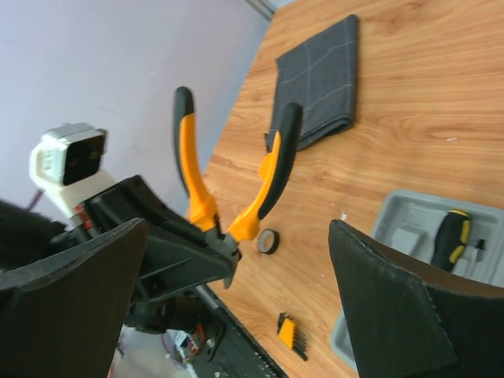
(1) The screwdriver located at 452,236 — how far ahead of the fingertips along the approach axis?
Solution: 6.9 cm.
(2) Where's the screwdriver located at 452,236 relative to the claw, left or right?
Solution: Right.
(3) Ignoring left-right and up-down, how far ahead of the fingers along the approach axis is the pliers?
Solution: 5.5 cm.
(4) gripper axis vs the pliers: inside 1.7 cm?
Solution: No.
